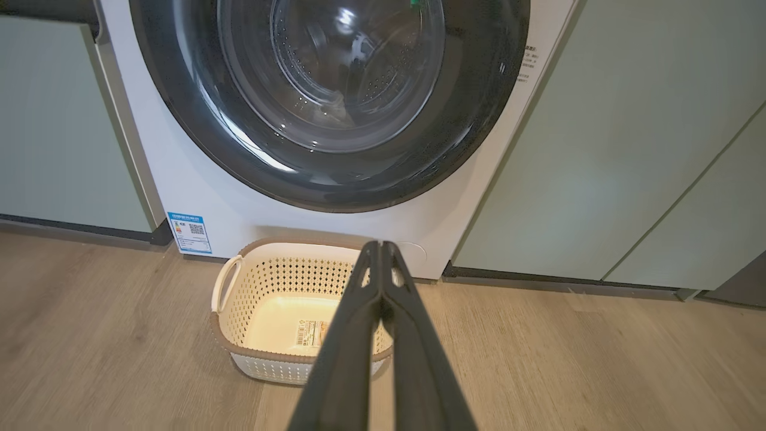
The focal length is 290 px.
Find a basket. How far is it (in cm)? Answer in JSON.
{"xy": [275, 310], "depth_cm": 59.0}
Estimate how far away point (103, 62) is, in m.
0.385
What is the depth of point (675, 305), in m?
0.815
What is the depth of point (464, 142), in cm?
41.8
